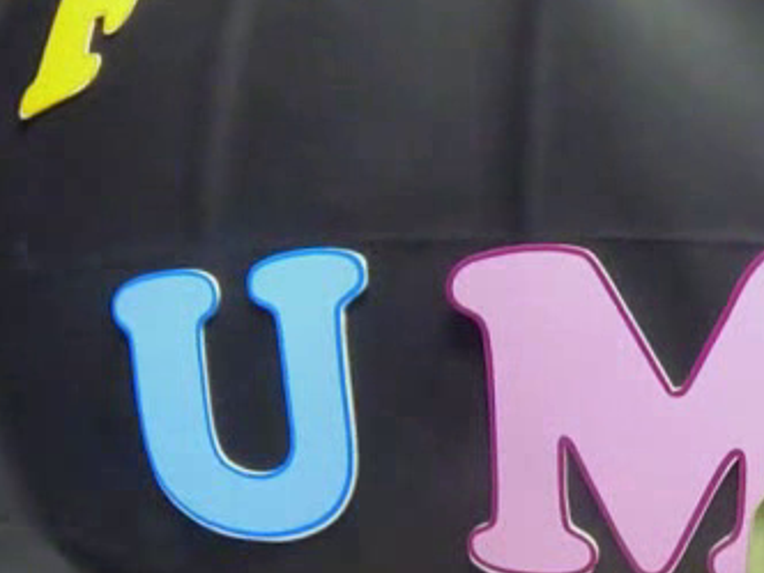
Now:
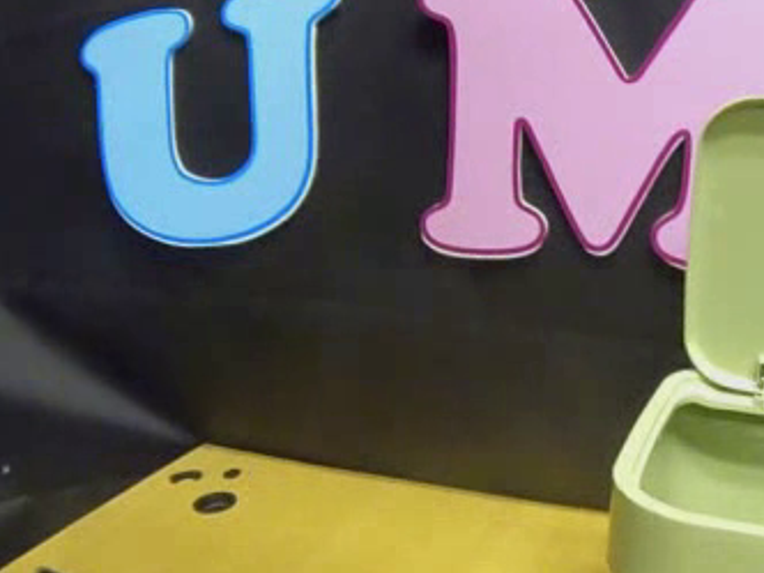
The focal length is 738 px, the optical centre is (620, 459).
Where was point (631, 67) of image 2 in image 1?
[677, 378]
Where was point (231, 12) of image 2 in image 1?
[257, 285]
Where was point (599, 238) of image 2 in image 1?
[653, 565]
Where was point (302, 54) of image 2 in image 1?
[333, 342]
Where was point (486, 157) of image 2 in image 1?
[531, 477]
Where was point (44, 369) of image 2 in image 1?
out of view
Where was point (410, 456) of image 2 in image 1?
out of view
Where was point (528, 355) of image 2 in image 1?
out of view
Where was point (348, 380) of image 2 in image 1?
out of view
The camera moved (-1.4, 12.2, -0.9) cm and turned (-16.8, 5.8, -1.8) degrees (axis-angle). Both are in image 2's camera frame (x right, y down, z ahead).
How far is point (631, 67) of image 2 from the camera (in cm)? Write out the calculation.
Match in image 1: (677, 378)
Lens distortion: too large to triangulate
Estimated depth ≈ 49.8 cm
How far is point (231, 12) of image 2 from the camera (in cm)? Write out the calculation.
Match in image 1: (257, 285)
Lens distortion: too large to triangulate
Estimated depth ≈ 49.5 cm
